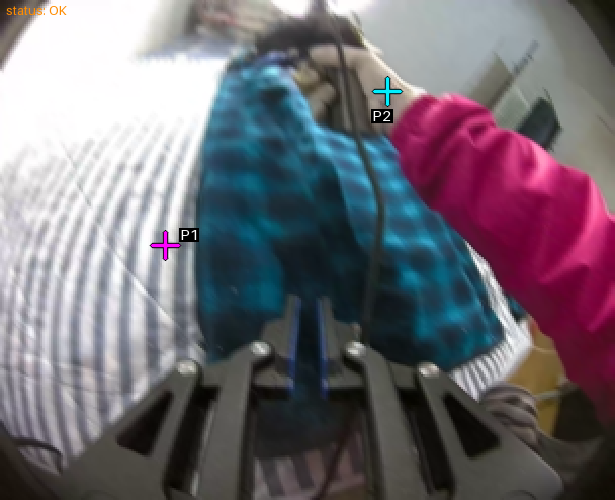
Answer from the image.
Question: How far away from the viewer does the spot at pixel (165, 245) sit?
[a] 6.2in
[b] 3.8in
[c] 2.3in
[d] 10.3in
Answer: [a] 6.2in

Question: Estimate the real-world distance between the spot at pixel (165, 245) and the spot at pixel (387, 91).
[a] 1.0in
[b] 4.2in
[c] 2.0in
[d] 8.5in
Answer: [d] 8.5in

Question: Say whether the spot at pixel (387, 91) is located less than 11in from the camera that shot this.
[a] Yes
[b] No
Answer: [a] Yes

